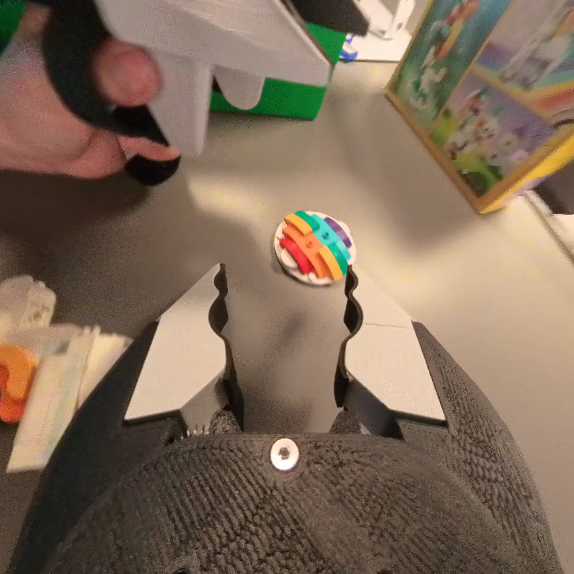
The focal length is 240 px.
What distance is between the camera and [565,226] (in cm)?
24.8

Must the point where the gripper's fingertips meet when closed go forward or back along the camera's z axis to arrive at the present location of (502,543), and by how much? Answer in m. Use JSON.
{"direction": "back", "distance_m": 0.113}

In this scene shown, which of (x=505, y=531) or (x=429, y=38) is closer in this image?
(x=505, y=531)

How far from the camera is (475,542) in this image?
1.54 inches

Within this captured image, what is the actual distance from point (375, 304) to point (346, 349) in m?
0.030

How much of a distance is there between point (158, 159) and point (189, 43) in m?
0.091

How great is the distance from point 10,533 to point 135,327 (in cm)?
9.6

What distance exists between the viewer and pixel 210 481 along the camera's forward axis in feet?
0.152

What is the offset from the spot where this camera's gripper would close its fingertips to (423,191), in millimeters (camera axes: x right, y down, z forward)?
(134, -80, 83)

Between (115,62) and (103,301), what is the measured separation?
121 mm

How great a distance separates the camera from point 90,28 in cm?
7.3

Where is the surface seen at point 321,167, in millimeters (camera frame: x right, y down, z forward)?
(32, -113, 228)

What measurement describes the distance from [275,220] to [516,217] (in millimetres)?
245

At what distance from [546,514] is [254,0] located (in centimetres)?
26.6

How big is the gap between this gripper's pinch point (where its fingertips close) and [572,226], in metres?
0.316

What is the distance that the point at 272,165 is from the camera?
218 mm

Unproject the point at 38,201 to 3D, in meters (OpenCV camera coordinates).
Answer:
(-0.173, -0.059, 0.168)

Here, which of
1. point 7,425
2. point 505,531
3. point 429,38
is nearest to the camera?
point 505,531

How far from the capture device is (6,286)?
123mm

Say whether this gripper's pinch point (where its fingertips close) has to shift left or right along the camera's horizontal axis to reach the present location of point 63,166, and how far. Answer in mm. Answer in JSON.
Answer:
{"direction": "left", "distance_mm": 128}

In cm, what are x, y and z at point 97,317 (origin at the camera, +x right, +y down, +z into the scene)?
(-11.3, 1.8, 14.4)

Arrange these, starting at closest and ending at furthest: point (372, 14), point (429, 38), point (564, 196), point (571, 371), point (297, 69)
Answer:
1. point (297, 69)
2. point (571, 371)
3. point (429, 38)
4. point (564, 196)
5. point (372, 14)

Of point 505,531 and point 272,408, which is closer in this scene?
point 505,531

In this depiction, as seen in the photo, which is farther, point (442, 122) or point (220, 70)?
point (442, 122)

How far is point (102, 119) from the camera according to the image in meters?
0.097

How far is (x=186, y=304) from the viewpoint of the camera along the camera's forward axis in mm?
100

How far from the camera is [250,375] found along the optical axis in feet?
0.473
